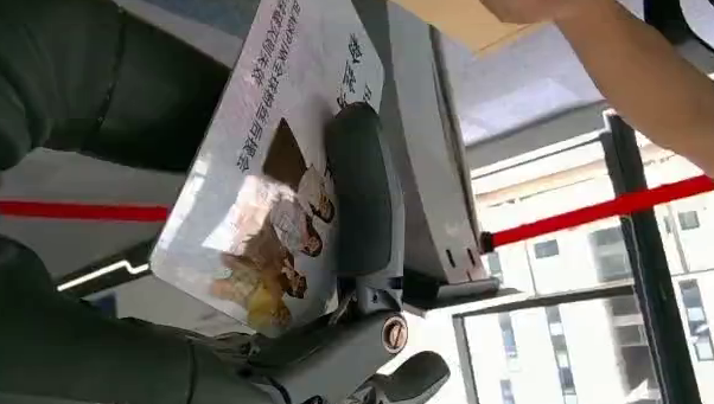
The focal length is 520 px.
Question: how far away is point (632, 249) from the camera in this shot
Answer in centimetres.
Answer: Point (632, 249) sits about 293.0 cm away.

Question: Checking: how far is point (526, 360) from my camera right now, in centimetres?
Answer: Roughly 333.9 cm.

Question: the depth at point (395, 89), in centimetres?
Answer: I'd say 128.4 cm.

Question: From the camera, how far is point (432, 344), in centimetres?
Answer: Maybe 343.2 cm.

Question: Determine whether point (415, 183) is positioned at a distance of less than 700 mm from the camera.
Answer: No.

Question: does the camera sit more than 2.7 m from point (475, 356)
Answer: Yes.

